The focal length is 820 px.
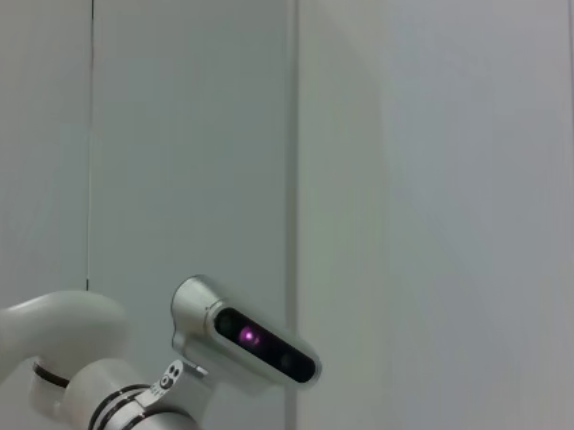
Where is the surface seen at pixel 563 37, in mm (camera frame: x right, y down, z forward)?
(244, -157, 757)

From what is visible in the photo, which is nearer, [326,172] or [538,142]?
[538,142]

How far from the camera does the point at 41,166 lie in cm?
126.5

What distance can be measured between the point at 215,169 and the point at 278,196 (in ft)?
0.370

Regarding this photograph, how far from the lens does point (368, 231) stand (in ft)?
3.662

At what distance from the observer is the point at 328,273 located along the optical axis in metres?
1.241

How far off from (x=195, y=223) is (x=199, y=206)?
3.0cm

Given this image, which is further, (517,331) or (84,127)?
(84,127)

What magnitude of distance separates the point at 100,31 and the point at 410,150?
1.937ft

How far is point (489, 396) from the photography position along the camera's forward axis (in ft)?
2.791

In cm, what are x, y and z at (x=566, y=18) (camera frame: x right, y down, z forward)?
(24.6, -17.3, 75.6)

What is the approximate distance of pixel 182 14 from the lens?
1368 mm

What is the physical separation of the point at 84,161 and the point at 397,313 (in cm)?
56.1

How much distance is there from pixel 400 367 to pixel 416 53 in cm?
38.4

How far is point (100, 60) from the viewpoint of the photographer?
51.90 inches

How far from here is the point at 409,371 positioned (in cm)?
100.2

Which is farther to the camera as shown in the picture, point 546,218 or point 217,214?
point 217,214

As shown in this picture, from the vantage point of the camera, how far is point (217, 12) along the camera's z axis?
4.536ft

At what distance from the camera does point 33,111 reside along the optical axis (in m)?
1.275

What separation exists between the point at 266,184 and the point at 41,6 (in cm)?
45.7

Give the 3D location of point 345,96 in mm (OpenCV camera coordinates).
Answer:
(84, -170, 1197)
